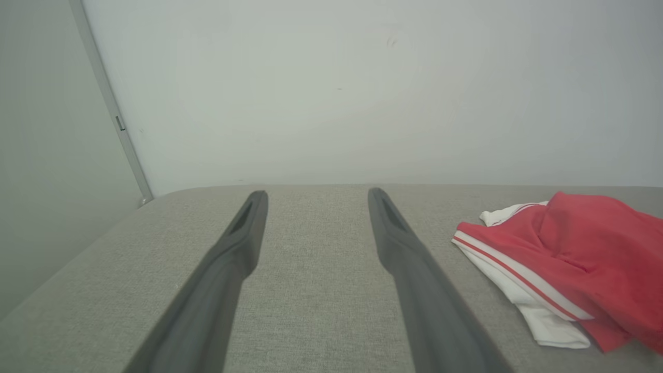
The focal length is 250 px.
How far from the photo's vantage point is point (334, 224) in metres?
0.361

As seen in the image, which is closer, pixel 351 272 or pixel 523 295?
pixel 523 295

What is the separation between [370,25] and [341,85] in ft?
0.436

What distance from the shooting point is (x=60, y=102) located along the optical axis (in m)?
0.485

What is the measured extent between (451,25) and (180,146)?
0.707 metres

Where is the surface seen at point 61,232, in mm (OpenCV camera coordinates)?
(-543, 107, 491)

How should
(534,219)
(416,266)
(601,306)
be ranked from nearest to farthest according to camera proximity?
(416,266) → (601,306) → (534,219)

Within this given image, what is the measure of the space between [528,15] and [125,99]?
3.073 feet

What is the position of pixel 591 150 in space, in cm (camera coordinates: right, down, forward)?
(65.4, -7.4, 59.9)

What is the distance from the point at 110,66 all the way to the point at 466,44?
81.3 centimetres

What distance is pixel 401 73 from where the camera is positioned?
0.560m

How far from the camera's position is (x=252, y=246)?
0.274 ft

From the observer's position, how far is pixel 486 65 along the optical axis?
54.1 centimetres

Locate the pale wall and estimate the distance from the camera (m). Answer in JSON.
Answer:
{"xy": [331, 94], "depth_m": 0.587}

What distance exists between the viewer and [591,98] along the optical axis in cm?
55.1

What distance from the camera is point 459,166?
0.638 m

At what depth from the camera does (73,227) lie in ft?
1.696

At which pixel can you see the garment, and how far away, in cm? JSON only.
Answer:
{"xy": [585, 258], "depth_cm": 21.3}

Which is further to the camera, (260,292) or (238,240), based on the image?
(260,292)
